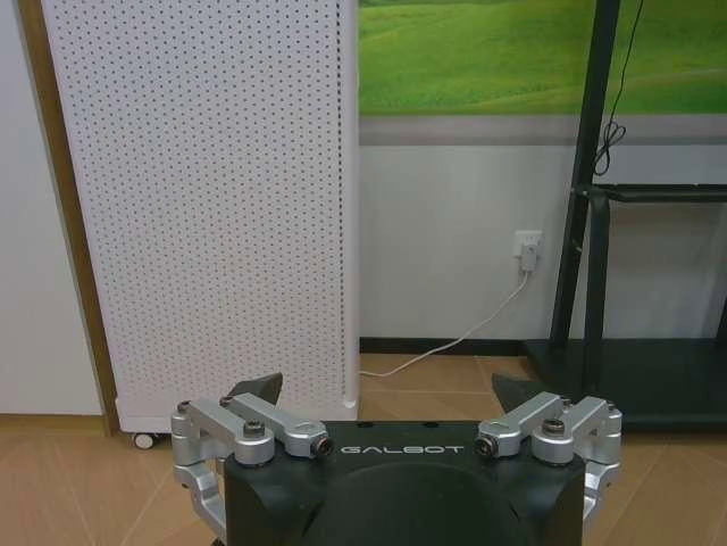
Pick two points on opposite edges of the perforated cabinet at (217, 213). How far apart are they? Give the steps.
Actual size ≈ 55.6 cm
Opposite edges: (84, 215), (357, 211)
Size in pixels = √((357 - 84)² + (215 - 211)²) = 273 px
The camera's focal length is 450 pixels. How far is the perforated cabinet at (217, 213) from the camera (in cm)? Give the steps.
Depth = focal length · actual size / size in pixels = 450 · 55.6 / 273 = 91.6 cm
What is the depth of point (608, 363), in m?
1.31
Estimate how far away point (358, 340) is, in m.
1.01
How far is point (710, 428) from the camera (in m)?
1.17
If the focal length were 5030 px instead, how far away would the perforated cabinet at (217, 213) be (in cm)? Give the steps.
Depth = focal length · actual size / size in pixels = 5030 · 55.6 / 273 = 1024.4 cm
